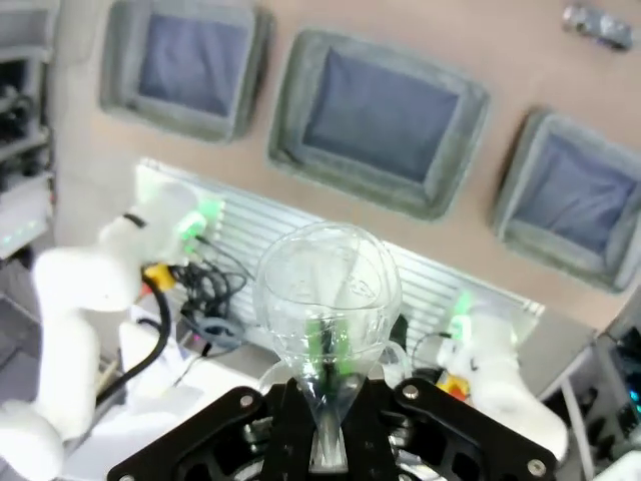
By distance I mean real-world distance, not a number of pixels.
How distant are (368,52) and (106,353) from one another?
3056 millimetres

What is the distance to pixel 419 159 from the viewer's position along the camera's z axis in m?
0.550

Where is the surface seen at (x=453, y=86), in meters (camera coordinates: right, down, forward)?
(0.197, -0.237, 0.478)

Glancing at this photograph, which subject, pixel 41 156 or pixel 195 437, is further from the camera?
pixel 41 156

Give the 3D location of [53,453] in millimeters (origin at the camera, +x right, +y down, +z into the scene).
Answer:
(-466, 361, 444)

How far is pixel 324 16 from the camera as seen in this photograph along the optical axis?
1.575 ft

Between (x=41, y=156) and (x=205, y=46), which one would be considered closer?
(x=205, y=46)

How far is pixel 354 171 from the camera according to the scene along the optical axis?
1.914ft

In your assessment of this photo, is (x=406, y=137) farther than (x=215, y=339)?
No

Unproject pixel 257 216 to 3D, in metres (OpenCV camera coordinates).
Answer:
(-0.140, -0.071, 0.834)

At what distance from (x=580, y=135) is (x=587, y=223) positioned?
175 millimetres

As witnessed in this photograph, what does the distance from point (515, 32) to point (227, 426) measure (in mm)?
589

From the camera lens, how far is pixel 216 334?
3.351 ft

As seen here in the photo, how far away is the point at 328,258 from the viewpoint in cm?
14.0

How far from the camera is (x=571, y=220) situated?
0.525 metres

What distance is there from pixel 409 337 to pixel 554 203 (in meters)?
0.510

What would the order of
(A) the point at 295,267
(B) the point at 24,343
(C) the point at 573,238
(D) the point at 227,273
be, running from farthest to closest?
(B) the point at 24,343 > (D) the point at 227,273 > (C) the point at 573,238 > (A) the point at 295,267

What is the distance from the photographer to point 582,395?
5.469 feet

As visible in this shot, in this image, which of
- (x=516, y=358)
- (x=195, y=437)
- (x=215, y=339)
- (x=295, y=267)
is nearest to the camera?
(x=195, y=437)

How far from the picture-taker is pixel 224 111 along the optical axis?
22.83 inches

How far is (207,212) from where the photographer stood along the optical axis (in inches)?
33.38

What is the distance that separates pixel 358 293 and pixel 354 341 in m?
0.019

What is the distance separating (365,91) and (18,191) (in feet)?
7.846
